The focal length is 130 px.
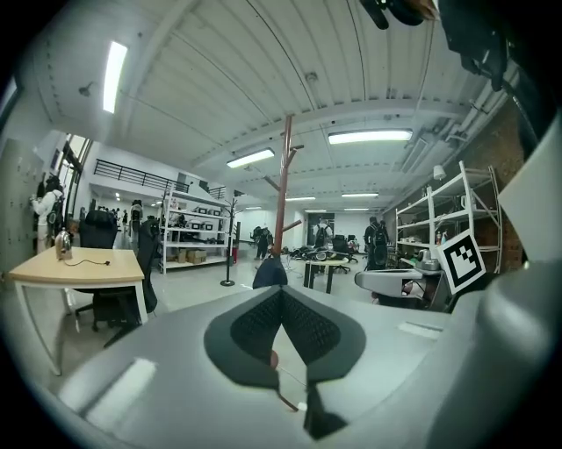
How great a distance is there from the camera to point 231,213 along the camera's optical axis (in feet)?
8.23

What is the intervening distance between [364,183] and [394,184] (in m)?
1.09

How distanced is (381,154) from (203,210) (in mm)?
4496

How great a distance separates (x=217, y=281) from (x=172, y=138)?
3.17m

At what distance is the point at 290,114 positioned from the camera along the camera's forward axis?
66.02 inches

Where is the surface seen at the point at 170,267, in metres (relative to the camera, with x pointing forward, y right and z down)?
(2.335, -2.387, 0.983)

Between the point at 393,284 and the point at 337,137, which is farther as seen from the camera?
the point at 337,137

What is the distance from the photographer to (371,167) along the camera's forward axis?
2.85m

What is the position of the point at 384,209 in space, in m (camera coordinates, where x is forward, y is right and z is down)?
(4.898, 4.511, -0.567)

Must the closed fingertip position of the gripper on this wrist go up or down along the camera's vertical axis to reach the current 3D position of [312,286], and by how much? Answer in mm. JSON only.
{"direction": "down", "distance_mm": 1149}

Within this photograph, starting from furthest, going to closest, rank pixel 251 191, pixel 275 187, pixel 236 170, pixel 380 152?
pixel 251 191 → pixel 236 170 → pixel 380 152 → pixel 275 187

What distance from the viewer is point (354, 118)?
155.7 cm

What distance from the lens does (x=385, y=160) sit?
7.982ft

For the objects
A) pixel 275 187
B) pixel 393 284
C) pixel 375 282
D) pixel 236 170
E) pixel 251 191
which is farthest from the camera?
pixel 251 191

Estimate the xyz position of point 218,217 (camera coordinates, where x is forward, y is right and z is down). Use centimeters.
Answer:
(356.3, -175.8, -12.1)

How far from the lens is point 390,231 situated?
4.84 meters

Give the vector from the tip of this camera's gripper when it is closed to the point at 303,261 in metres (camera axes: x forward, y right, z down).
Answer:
(1.680, 0.314, 0.500)

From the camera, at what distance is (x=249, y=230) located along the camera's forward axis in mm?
5957

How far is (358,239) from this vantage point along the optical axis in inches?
205.67

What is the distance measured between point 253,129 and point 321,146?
1.38 metres

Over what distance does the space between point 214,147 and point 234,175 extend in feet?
5.23

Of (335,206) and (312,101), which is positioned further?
(335,206)

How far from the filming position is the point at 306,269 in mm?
1978

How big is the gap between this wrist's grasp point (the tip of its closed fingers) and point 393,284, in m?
0.17

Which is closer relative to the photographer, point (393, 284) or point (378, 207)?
point (393, 284)

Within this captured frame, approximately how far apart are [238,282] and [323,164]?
3.42 metres

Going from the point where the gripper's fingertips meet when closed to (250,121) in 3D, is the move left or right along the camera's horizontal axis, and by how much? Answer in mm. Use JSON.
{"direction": "left", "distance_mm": 491}
